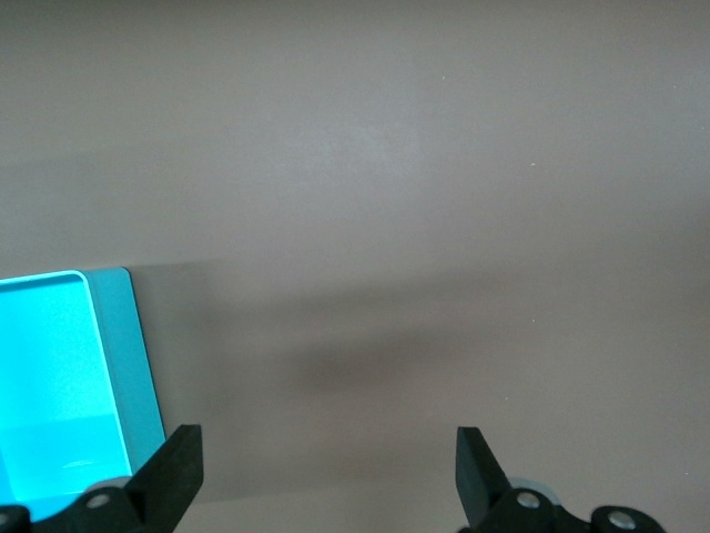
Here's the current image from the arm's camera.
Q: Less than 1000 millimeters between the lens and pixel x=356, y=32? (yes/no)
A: Yes.
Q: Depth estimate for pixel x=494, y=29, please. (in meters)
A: 0.499 meters.
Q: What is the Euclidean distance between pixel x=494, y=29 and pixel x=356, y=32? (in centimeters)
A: 16.1 centimeters.
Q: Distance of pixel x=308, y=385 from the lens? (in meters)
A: 0.571 meters.
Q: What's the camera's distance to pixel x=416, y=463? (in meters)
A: 0.590 meters.
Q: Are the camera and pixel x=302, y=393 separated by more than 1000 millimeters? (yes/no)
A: No.
